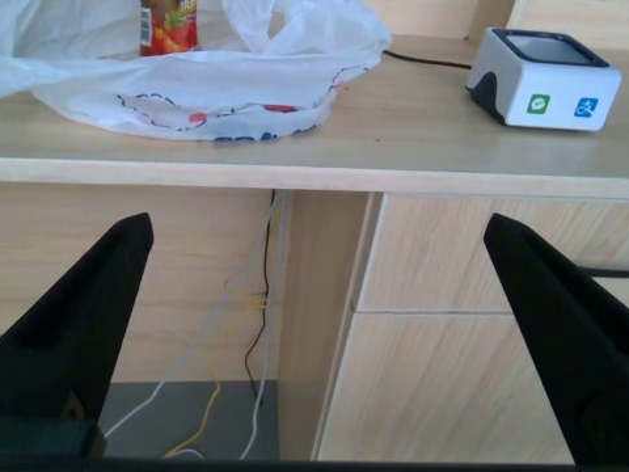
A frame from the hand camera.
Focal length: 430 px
depth at the spot at x=299, y=53:
39 cm
front-most of the spot at x=349, y=224, the spot at x=256, y=392:
The spot at x=349, y=224
depth to the spot at x=518, y=266:
12 cm
the spot at x=519, y=143 depth value:
39 cm
the spot at x=401, y=126 camera depth:
39 cm
lens-to-spot at x=422, y=304 distance:
44 cm
